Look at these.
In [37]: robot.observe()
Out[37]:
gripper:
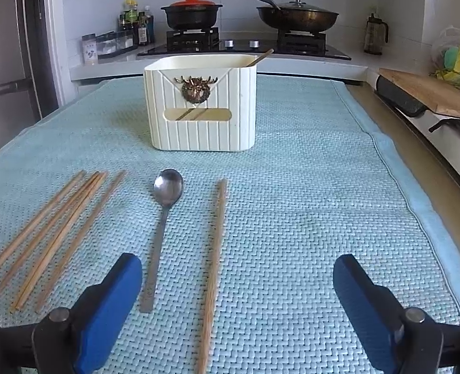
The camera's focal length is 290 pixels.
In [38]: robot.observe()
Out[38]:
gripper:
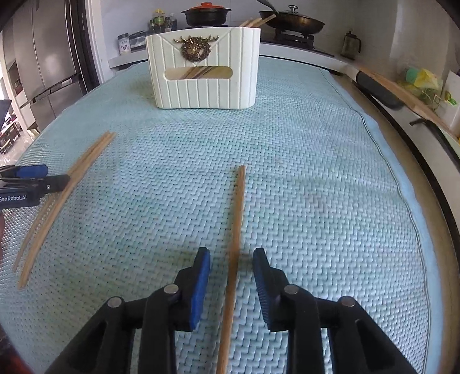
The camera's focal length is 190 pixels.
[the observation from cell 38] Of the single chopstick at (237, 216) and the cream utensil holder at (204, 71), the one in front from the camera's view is the single chopstick.
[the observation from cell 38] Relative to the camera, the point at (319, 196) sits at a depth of 6.3 inches.
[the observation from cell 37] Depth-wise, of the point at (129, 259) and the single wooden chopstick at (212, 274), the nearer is the point at (129, 259).
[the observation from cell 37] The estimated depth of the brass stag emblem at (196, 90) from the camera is 14.6 inches.
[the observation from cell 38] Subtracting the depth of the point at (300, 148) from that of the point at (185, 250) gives -3.1 inches.
